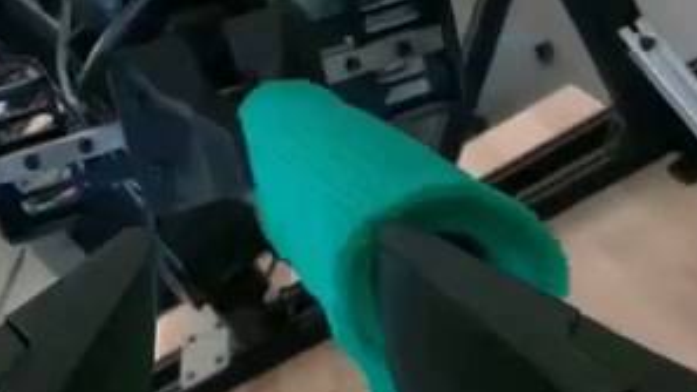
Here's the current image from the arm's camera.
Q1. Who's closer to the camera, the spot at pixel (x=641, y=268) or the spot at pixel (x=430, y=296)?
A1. spot at pixel (x=430, y=296)

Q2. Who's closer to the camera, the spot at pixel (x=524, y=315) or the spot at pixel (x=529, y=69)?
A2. spot at pixel (x=524, y=315)

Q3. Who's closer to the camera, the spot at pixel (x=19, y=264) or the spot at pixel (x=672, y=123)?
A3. spot at pixel (x=672, y=123)

